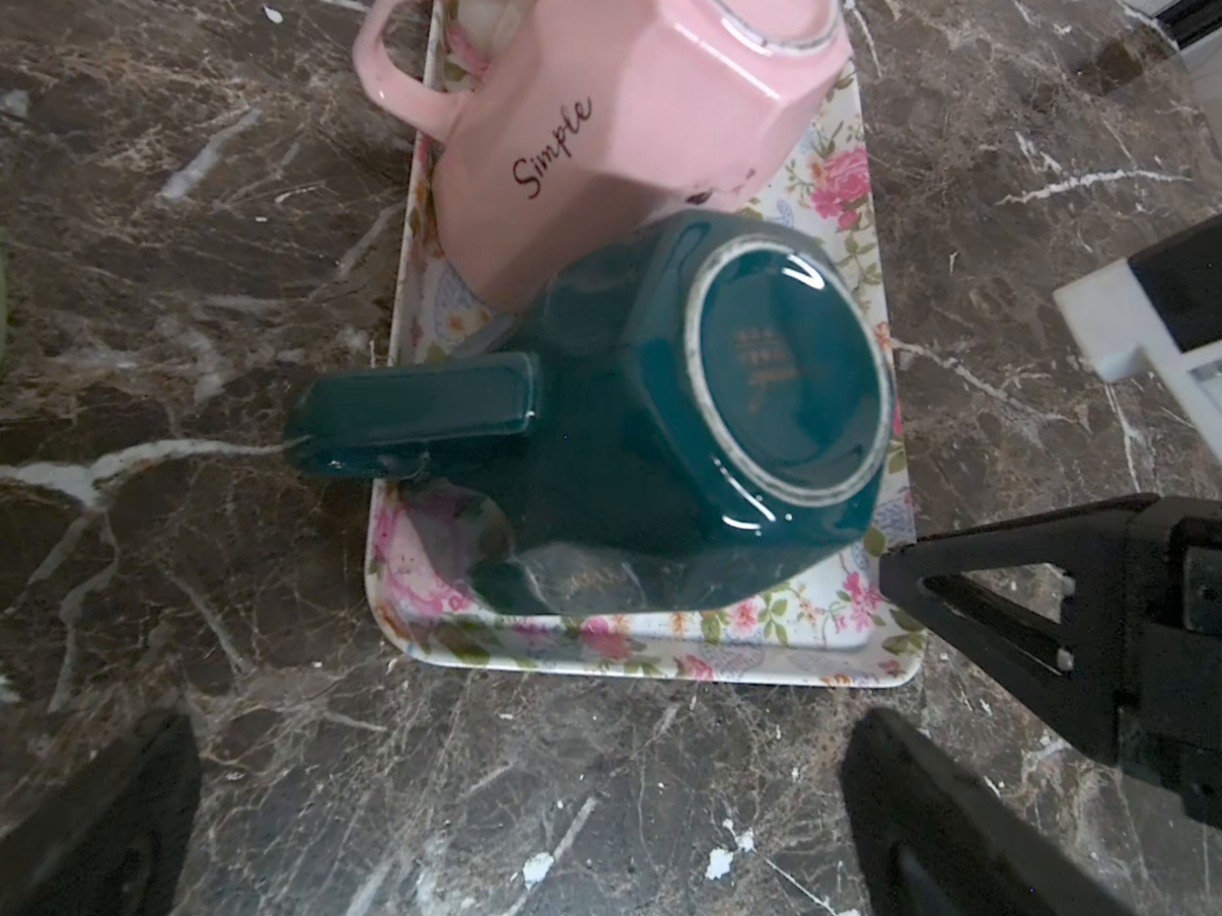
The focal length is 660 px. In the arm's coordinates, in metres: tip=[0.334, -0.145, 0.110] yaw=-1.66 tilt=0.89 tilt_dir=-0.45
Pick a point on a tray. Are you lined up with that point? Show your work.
Tray: pixel (604, 666)
Spot straight below the gripper: (362, 699)
Gap right in the picture ≈ 0.068 m
Gap up in the picture ≈ 0.006 m
Picture right, in the arm's axes = (cos(yaw), sin(yaw)) = (cos(-1.66), sin(-1.66)) = (-0.089, -0.996)
Picture up, in the arm's axes = (-sin(yaw), cos(yaw)) = (0.996, -0.089)
Move = gap right × picture right + gap up × picture up = 0.068 × (-0.089, -0.996) + 0.006 × (0.996, -0.089) = (0.000, -0.068) m
New position = tip + move = (0.334, -0.145) + (0.000, -0.068) = (0.334, -0.213) m
Distance to move = √(0.000² + (-0.068)²) = 0.068 m
Lined up (within 0.02 m)? 0.068 ≥ 0.02, so no
